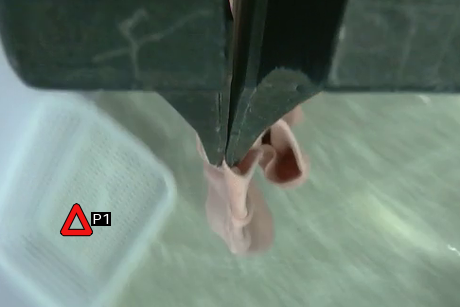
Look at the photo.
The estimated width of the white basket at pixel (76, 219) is 26.1cm.
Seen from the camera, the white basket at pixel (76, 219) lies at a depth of 71.1cm.
